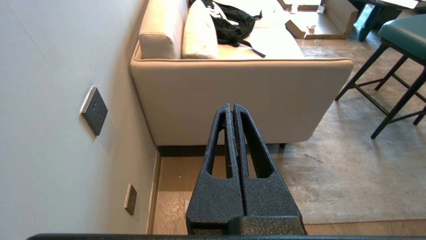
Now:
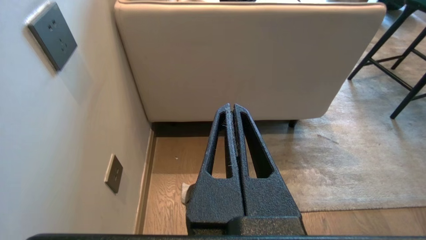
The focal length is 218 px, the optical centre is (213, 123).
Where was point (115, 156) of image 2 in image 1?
[131, 185]
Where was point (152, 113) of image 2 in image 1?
[159, 138]
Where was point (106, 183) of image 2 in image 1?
[125, 209]
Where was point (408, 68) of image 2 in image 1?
[390, 89]
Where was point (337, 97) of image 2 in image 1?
[324, 118]
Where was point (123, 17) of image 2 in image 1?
[138, 72]
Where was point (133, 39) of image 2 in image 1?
[145, 87]
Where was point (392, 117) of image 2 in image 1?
[372, 137]
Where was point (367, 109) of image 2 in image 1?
[351, 129]
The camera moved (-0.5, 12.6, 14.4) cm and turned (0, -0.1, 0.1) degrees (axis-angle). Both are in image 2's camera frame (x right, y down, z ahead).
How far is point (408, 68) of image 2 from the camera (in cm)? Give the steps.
Match in image 1: (390, 89)
Lens distortion: small
With the camera's turn undone = (390, 89) rotated by (0, 0.1, -0.1) degrees = (391, 89)
Shift in y = 89 - 68 = 21 px
Pixels from centre = 89 - 123 = -34 px
Depth = (focal length * move down - pixels from centre * move ahead) / shift = (218 * 12.6 - (-34) * 14.4) / 21 = (2746.8 - (-489.6)) / 21 = 3236.4 / 21 = 154.1 cm
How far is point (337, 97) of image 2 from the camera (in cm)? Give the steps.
Match in image 1: (324, 118)
Lens distortion: small
With the camera's turn undone = (324, 118) rotated by (0, 0.1, -0.1) degrees = (324, 118)
Shift in y = 118 - 97 = 21 px
Pixels from centre = 118 - 123 = -5 px
Depth = (focal length * move down - pixels from centre * move ahead) / shift = (218 * 12.6 - (-5) * 14.4) / 21 = (2746.8 - (-72)) / 21 = 2818.8 / 21 = 134.2 cm
